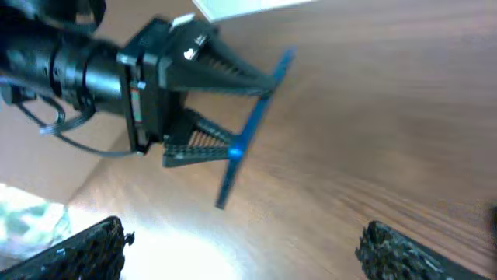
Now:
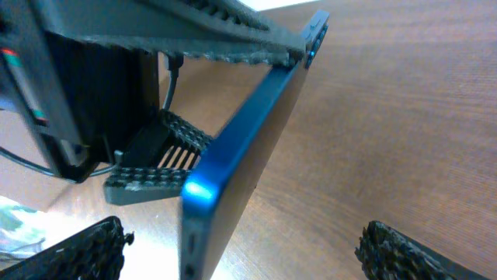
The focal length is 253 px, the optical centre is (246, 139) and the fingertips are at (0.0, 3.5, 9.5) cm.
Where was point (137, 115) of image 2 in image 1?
[175, 114]
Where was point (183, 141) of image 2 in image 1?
[203, 128]
